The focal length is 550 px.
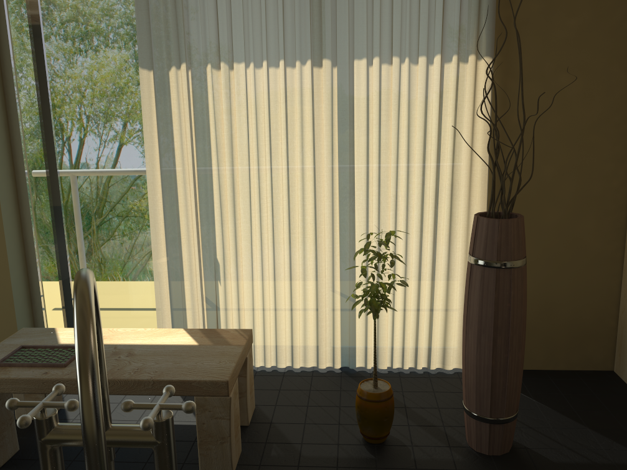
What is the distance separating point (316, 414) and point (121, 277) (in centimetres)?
142

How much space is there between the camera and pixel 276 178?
2811 millimetres

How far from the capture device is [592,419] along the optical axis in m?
2.49

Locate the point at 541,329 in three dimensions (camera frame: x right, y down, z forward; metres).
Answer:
(1.21, 0.50, 2.93)

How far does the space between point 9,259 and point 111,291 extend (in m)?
0.57

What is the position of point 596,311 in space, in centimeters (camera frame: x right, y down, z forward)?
(148, 40, 289)

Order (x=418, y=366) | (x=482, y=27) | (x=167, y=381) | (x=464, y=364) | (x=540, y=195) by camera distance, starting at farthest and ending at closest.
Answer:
(x=418, y=366) > (x=540, y=195) > (x=482, y=27) > (x=464, y=364) > (x=167, y=381)

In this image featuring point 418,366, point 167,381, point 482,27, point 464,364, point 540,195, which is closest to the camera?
point 167,381

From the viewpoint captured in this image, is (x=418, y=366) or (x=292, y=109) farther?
(x=418, y=366)

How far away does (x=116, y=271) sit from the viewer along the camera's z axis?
10.5 ft

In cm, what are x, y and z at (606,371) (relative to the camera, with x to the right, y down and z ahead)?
(155, 73, 294)

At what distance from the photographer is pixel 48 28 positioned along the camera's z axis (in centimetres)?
294

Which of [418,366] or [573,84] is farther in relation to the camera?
[418,366]

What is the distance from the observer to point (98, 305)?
703 millimetres

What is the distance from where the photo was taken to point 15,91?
3.02 meters

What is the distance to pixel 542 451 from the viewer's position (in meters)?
2.28

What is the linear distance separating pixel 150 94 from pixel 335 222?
113 centimetres

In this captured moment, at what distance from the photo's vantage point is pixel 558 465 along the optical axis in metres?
2.18

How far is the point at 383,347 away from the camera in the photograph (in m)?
2.96

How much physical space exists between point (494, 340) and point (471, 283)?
0.23 metres

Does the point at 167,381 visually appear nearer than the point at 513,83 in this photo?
Yes

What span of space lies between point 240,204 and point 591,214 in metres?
1.79

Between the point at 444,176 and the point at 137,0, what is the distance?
1.74 m
